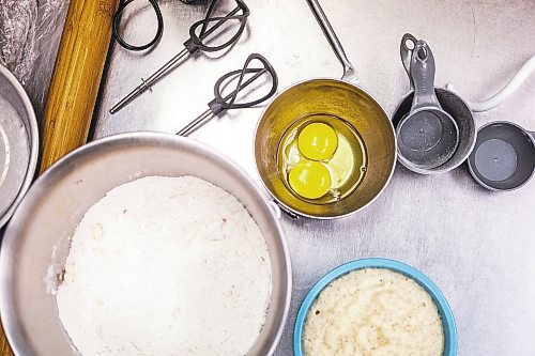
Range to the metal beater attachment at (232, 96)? roughly 100.9 cm
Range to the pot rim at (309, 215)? roughly 95.8 cm
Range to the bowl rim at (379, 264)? roughly 97.2 cm
